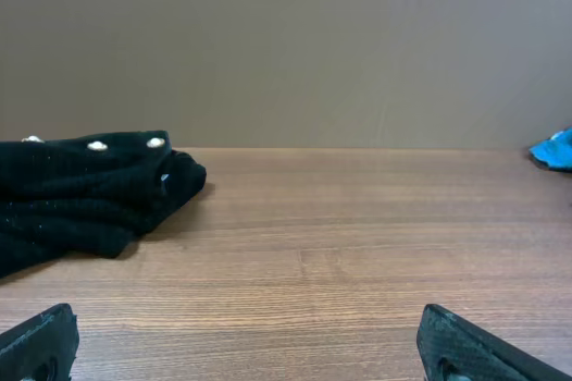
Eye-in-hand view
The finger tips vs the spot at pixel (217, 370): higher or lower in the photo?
higher

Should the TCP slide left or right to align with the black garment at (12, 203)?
left

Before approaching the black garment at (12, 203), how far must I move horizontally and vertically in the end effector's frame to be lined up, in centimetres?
left: 23.2; down: 8.3

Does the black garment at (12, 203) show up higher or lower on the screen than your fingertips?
higher

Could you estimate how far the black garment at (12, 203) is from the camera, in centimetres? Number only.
34.1

